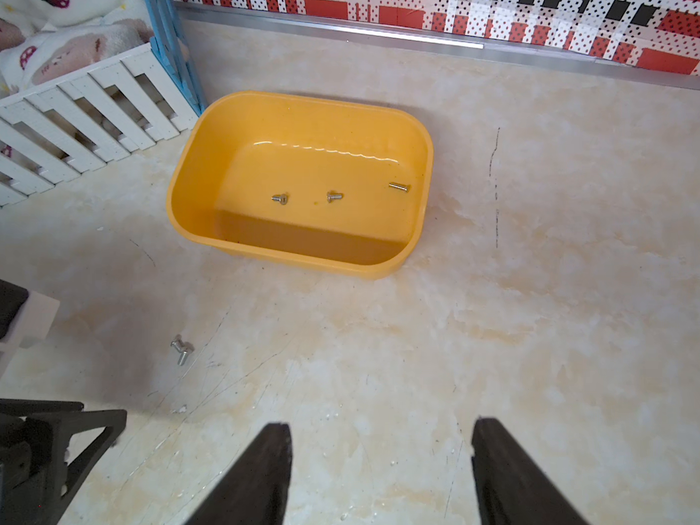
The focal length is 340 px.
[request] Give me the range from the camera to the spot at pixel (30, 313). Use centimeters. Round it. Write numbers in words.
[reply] Twenty-three centimetres
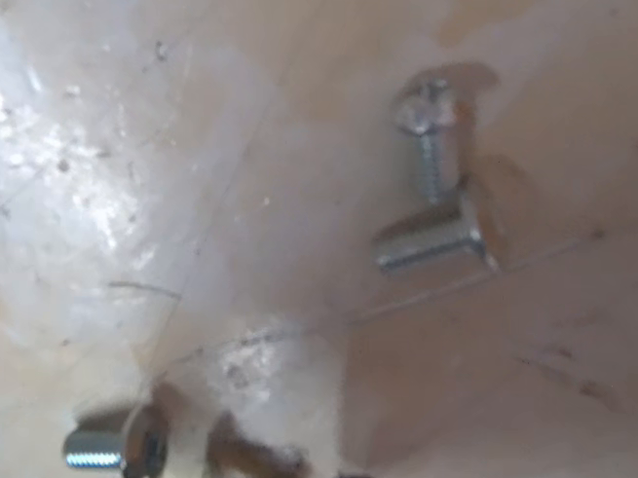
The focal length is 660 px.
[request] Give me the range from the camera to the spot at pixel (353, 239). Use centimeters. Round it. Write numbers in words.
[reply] Nine centimetres
